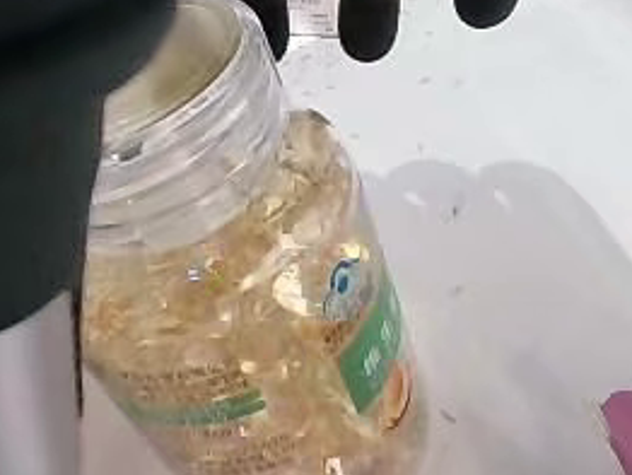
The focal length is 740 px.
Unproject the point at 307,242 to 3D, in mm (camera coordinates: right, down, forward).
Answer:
(-1, 1, 111)

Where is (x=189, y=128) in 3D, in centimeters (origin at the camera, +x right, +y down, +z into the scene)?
(-1.6, -1.4, 9.3)

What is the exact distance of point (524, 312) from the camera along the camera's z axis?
0.574ft

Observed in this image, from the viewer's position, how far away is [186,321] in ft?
0.354

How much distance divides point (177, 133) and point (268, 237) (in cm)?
2.3

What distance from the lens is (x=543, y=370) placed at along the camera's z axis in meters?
0.163

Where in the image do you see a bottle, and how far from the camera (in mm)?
(256, 353), 114 mm

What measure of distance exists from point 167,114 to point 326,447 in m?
0.068

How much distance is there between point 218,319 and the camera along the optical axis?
109 mm

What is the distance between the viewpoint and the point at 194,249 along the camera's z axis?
10.4cm

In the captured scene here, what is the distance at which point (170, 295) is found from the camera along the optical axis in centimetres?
10.6

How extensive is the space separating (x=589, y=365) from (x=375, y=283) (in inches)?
2.52

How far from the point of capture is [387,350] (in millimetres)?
133

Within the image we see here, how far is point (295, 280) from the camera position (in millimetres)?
112
